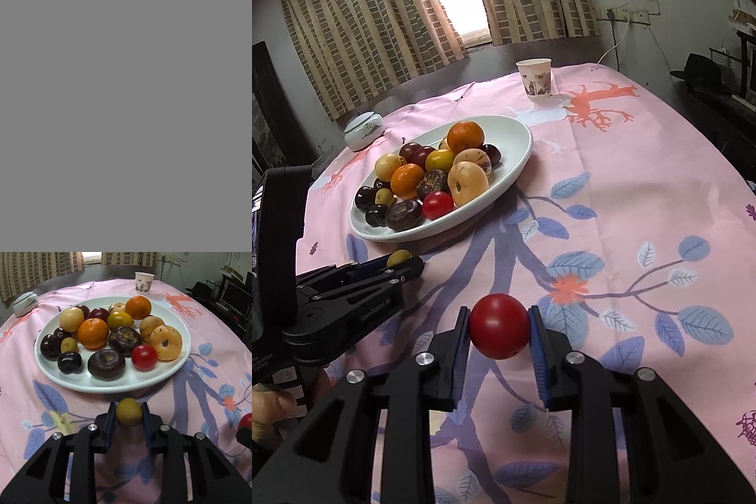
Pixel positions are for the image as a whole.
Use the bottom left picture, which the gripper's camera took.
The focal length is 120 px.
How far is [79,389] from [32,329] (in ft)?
0.896

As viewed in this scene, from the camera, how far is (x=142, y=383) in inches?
4.14

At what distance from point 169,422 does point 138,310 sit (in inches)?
6.59

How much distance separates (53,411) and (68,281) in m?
1.158

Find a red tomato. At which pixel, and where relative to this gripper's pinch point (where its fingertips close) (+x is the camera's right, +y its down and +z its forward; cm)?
[144, 356], offset (1.9, -5.5, 0.1)

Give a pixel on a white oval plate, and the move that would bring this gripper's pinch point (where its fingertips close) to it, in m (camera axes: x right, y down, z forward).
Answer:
(162, 373), offset (0.034, -0.036, -0.017)

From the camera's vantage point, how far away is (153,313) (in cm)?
22.4

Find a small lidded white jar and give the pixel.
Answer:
(25,303)

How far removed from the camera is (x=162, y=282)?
489mm

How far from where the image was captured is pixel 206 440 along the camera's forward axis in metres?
0.058

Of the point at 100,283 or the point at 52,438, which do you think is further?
the point at 100,283

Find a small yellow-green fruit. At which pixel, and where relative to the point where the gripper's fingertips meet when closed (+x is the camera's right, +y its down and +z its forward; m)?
(129, 414), offset (0.001, 0.001, -0.029)

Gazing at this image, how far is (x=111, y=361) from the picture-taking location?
0.129 metres

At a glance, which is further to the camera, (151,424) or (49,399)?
(49,399)

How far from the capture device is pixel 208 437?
0.335ft

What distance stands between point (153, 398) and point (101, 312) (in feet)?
0.522

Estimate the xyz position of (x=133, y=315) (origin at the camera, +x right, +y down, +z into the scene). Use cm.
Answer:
(1.1, -10.2, 17.7)

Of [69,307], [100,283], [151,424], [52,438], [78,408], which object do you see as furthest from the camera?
[100,283]

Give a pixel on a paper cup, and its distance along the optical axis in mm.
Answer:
(143, 283), 317 mm

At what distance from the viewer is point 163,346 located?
140mm

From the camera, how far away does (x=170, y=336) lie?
12.9 centimetres

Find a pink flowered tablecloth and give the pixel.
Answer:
[12,387]

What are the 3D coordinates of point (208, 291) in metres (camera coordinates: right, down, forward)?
(0.785, -0.828, 0.699)
